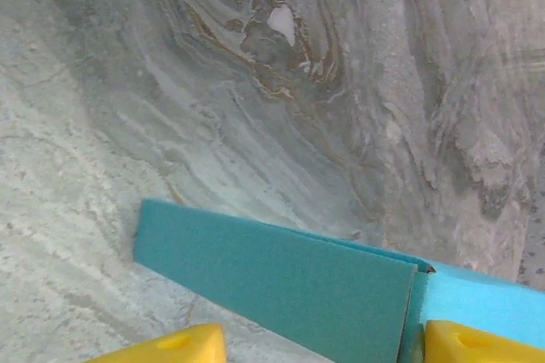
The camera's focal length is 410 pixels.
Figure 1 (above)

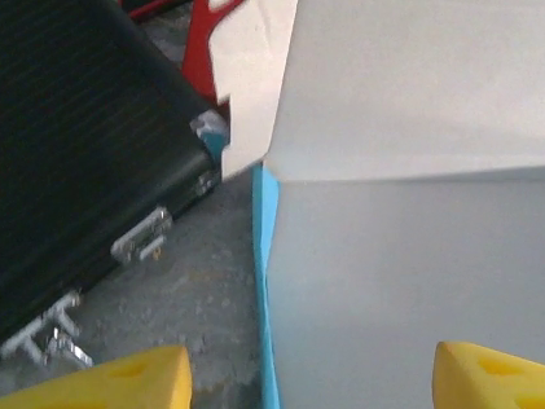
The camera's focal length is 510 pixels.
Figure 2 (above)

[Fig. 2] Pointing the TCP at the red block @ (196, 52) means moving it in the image up.
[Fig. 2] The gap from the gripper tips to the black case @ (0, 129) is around fifteen centimetres.
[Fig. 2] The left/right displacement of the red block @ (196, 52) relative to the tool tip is five centimetres to the left.
